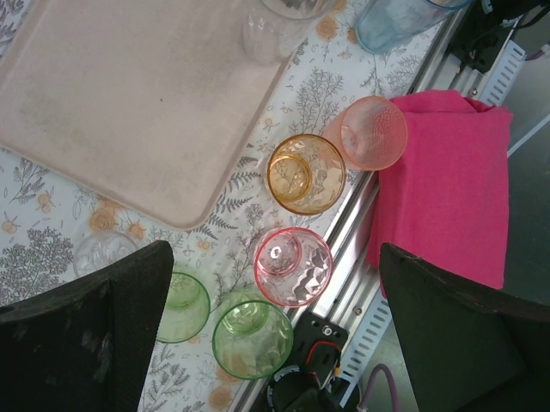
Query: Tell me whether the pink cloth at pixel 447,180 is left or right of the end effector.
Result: right
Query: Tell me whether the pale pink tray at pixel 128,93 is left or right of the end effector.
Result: left
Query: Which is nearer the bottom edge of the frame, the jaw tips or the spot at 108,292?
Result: the spot at 108,292
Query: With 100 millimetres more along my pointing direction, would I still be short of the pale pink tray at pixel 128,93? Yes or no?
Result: yes
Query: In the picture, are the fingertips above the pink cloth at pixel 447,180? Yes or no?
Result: no
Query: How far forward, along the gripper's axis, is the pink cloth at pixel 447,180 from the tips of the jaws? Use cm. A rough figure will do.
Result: 22 centimetres
